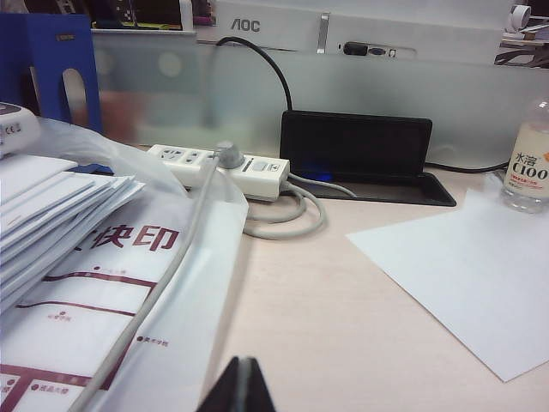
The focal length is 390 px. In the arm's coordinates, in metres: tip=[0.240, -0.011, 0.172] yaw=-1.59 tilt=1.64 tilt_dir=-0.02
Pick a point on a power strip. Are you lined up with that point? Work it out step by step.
Power strip: pixel (258, 178)
Where the gripper would land, going straight down: below the picture
Gap right in the picture ≈ -0.021 m
Gap up in the picture ≈ 0.372 m
Picture right, in the arm's axes = (cos(yaw), sin(yaw)) = (cos(-1.59), sin(-1.59)) = (-0.019, -1.000)
Picture up, in the arm's axes = (-sin(yaw), cos(yaw)) = (1.000, -0.019)
Move = gap right · picture right + gap up · picture up = -0.021 · (-0.019, -1.000) + 0.372 · (1.000, -0.019) = (0.372, 0.014) m
New position = tip + move = (0.240, -0.011) + (0.372, 0.014) = (0.612, 0.003) m
Distance to move = √(0.372² + 0.014²) = 0.372 m
Lined up (within 0.02 m)? 0.372 ≥ 0.02, so no
